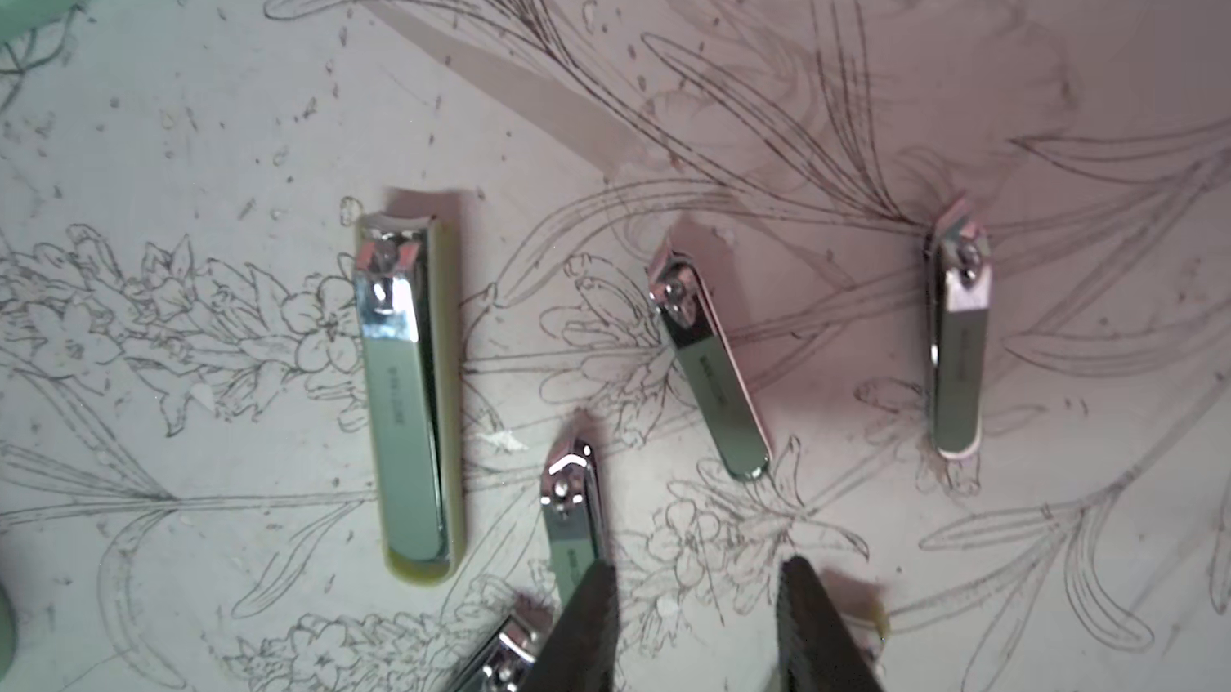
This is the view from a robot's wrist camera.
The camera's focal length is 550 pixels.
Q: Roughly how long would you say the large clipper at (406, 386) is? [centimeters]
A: 8.4 cm.
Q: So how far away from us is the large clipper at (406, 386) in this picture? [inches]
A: 4.8 in.
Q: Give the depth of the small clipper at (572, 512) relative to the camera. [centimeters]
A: 12.9 cm.
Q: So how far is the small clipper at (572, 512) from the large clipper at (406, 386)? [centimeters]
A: 4.6 cm.
